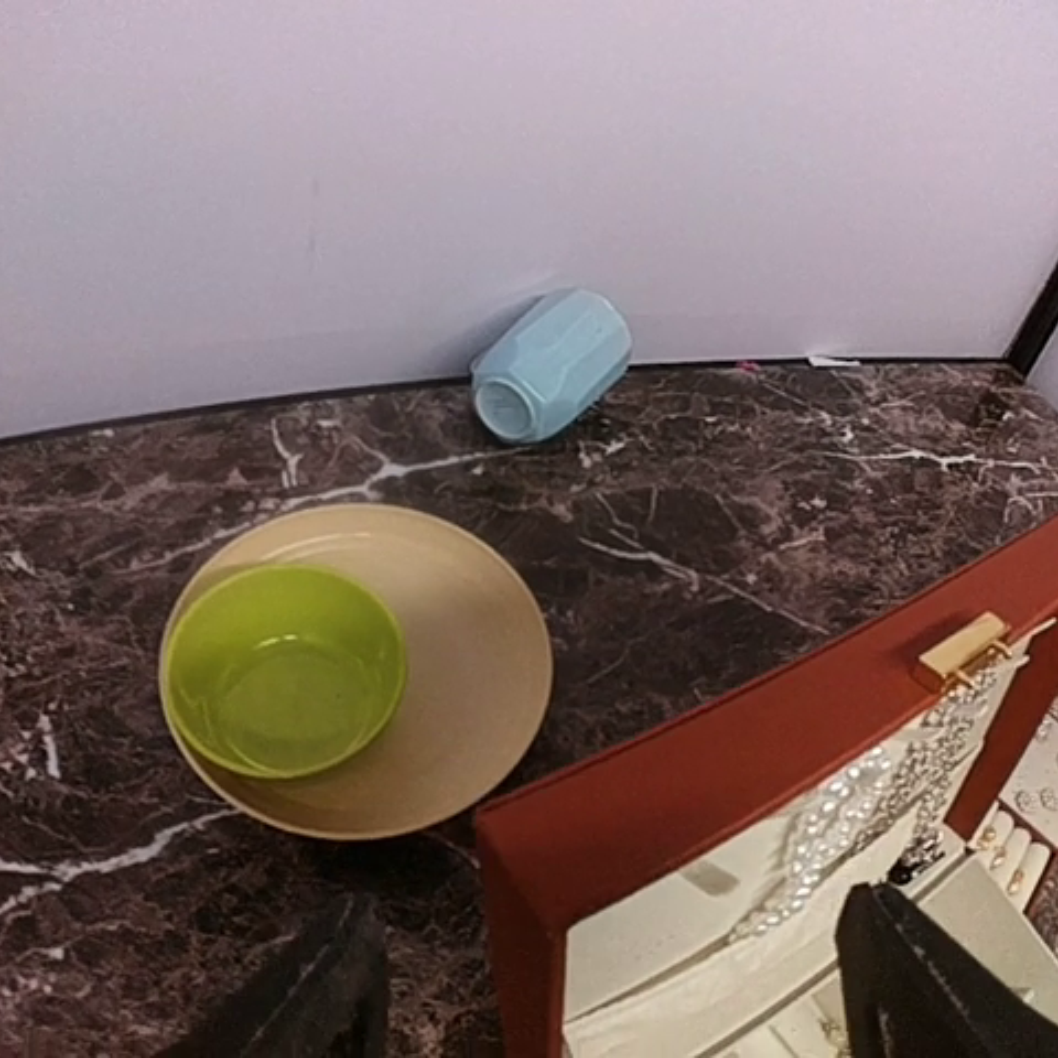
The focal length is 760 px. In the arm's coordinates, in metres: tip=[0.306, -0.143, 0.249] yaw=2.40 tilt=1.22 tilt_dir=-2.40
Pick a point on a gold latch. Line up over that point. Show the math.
Gold latch: at (977, 644)
Spot straight below the gripper: (566, 985)
Error right in the picture ≈ 0.094 m
Error up in the picture ≈ 0.071 m
Picture right, in the arm's axes = (cos(yaw), sin(yaw)) = (cos(2.40), sin(2.40)) = (-0.737, 0.675)
Picture up, in the arm's axes = (-sin(yaw), cos(yaw)) = (-0.675, -0.737)
Move = error right × picture right + error up × picture up = 0.094 × (-0.737, 0.675) + 0.071 × (-0.675, -0.737) = (-0.117, 0.011) m
Goal = tip + move = (0.306, -0.143) + (-0.117, 0.011) = (0.189, -0.132) m
Distance to move = √((-0.117)² + 0.011²) = 0.118 m
Lined up to begin with (within 0.02 m)? 0.118 ≥ 0.02, so no
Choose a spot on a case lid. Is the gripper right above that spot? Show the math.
Case lid: at (589, 836)
Spot straight below the gripper: (566, 985)
Error right in the picture ≈ 0.002 m
Error up in the picture ≈ 0.025 m
Picture right, in the arm's axes = (cos(yaw), sin(yaw)) = (cos(2.40), sin(2.40)) = (-0.737, 0.675)
Picture up, in the arm's axes = (-sin(yaw), cos(yaw)) = (-0.675, -0.737)
Move = error right × picture right + error up × picture up = 0.002 × (-0.737, 0.675) + 0.025 × (-0.675, -0.737) = (-0.018, -0.017) m
Goal = tip + move = (0.306, -0.143) + (-0.018, -0.017) = (0.288, -0.160) m
Distance to move = √((-0.018)² + (-0.017)²) = 0.025 m
Lined up (within 0.02 m)? 0.025 ≥ 0.02, so no
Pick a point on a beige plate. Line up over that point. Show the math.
Beige plate: at (472, 706)
Spot straight below the gripper: (566, 985)
Error right in the picture ≈ -0.018 m
Error up in the picture ≈ 0.175 m
Picture right, in the arm's axes = (cos(yaw), sin(yaw)) = (cos(2.40), sin(2.40)) = (-0.737, 0.675)
Picture up, in the arm's axes = (-sin(yaw), cos(yaw)) = (-0.675, -0.737)
Move = error right × picture right + error up × picture up = -0.018 × (-0.737, 0.675) + 0.175 × (-0.675, -0.737) = (-0.105, -0.141) m
Goal = tip + move = (0.306, -0.143) + (-0.105, -0.141) = (0.201, -0.284) m
Distance to move = √((-0.105)² + (-0.141)²) = 0.176 m
Lined up to begin with (within 0.02 m)? 0.176 ≥ 0.02, so no
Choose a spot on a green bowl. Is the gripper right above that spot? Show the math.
Green bowl: at (287, 660)
Spot straight below the gripper: (566, 985)
Error right in the picture ≈ -0.113 m
Error up in the picture ≈ 0.178 m
Picture right, in the arm's axes = (cos(yaw), sin(yaw)) = (cos(2.40), sin(2.40)) = (-0.737, 0.675)
Picture up, in the arm's axes = (-sin(yaw), cos(yaw)) = (-0.675, -0.737)
Move = error right × picture right + error up × picture up = -0.113 × (-0.737, 0.675) + 0.178 × (-0.675, -0.737) = (-0.037, -0.207) m
Goal = tip + move = (0.306, -0.143) + (-0.037, -0.207) = (0.269, -0.350) m
Distance to move = √((-0.037)² + (-0.207)²) = 0.210 m
Lined up (within 0.02 m)? 0.210 ≥ 0.02, so no
